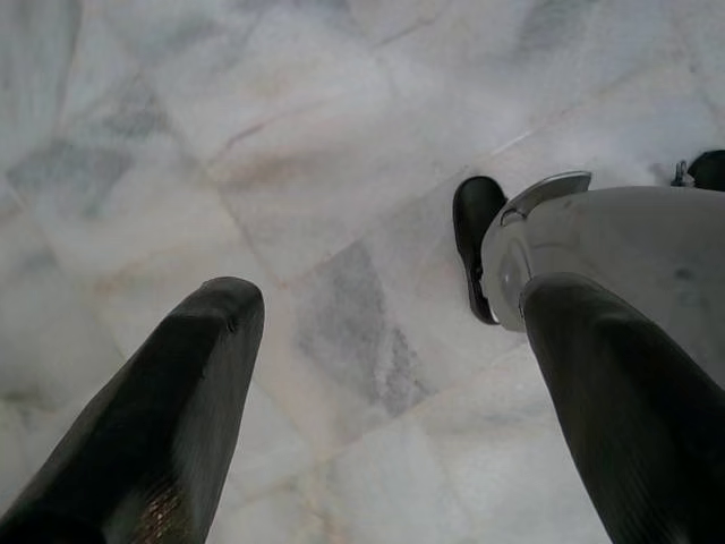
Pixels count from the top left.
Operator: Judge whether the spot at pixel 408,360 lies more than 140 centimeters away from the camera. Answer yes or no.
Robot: No.
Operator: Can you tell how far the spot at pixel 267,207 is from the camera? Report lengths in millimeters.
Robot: 633
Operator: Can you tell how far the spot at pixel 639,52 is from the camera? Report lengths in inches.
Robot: 21.9
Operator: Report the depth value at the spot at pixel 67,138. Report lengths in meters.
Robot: 0.647
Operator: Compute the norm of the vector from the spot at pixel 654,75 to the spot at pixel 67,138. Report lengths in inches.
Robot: 30.8
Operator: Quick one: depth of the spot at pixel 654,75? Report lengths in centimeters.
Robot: 55.8
